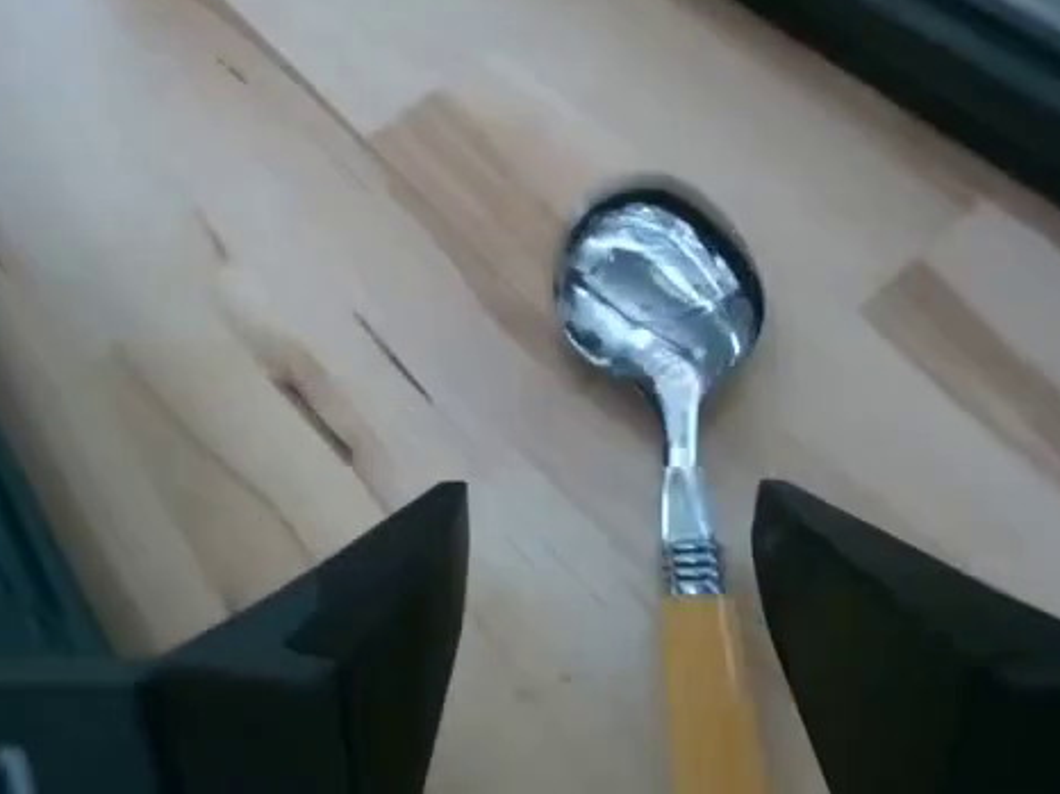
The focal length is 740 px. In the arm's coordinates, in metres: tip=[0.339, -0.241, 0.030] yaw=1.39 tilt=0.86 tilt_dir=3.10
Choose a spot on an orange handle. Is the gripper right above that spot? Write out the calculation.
Orange handle: at (706, 658)
Where the gripper would land: (628, 589)
Error right in the image ≈ 0.014 m
Error up in the image ≈ -0.015 m
Image right, in the arm's axes = (cos(yaw), sin(yaw)) = (cos(1.39), sin(1.39)) = (0.180, 0.984)
Image up, in the arm's axes = (-sin(yaw), cos(yaw)) = (-0.984, 0.180)
Move = error right × image right + error up × image up = 0.014 × (0.180, 0.984) + (-0.015) × (-0.984, 0.180) = (0.017, 0.011) m
Target = tip + move = (0.339, -0.241) + (0.017, 0.011) = (0.356, -0.230) m
Distance to move = √(0.017² + 0.011²) = 0.02025 m
Lined up (within 0.02 m)? 0.02025 ≥ 0.02, so no
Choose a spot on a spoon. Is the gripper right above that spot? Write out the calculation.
Spoon: at (663, 305)
Where the gripper would land: (628, 589)
Error right in the image ≈ 0.011 m
Error up in the image ≈ 0.056 m
Image right, in the arm's axes = (cos(yaw), sin(yaw)) = (cos(1.39), sin(1.39)) = (0.180, 0.984)
Image up, in the arm's axes = (-sin(yaw), cos(yaw)) = (-0.984, 0.180)
Move = error right × image right + error up × image up = 0.011 × (0.180, 0.984) + 0.056 × (-0.984, 0.180) = (-0.053, 0.021) m
Target = tip + move = (0.339, -0.241) + (-0.053, 0.021) = (0.286, -0.220) m
Distance to move = √((-0.053)² + 0.021²) = 0.057 m
Lined up (within 0.02 m)? 0.057 ≥ 0.02, so no
